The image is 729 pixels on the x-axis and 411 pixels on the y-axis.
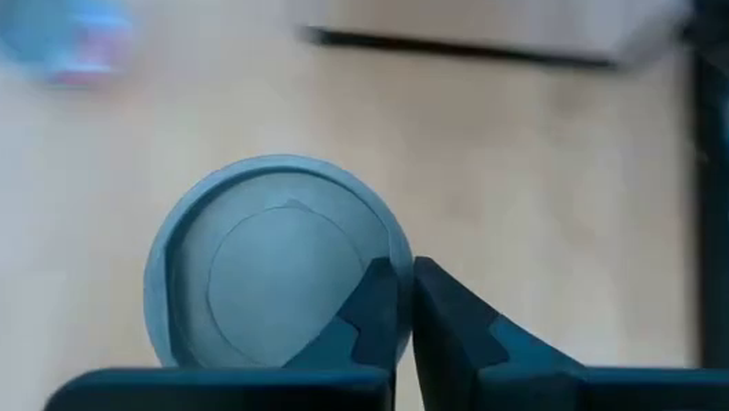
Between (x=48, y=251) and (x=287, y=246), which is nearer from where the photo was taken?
(x=287, y=246)

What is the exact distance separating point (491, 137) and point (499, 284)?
0.09 m

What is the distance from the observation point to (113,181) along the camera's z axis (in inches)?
10.22

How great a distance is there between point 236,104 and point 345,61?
7.3cm

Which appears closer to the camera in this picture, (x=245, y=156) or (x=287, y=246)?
(x=287, y=246)

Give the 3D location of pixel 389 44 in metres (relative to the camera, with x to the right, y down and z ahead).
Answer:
(0.016, -0.103, 0.285)

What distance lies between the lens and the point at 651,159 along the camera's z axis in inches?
11.37

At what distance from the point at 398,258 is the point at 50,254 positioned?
24.0 cm

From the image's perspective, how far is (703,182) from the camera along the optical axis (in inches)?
11.31

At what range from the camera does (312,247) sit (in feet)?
0.35

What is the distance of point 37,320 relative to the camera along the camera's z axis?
245 mm

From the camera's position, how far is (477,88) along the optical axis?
28.6 cm

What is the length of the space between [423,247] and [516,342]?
203mm

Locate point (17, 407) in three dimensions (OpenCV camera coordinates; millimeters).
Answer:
(-189, 110, 238)

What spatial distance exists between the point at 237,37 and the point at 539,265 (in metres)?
0.23

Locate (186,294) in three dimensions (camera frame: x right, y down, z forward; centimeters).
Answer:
(-4.3, 2.2, 10.7)

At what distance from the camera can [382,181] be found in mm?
272

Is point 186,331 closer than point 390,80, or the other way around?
point 186,331

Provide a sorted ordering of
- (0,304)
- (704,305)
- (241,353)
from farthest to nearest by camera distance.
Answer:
(704,305) → (0,304) → (241,353)

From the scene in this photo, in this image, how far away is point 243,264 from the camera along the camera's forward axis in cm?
10.8

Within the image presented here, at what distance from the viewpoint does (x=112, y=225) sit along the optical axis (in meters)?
0.26

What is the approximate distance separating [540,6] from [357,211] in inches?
10.32

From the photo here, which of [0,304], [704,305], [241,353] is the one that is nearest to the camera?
[241,353]
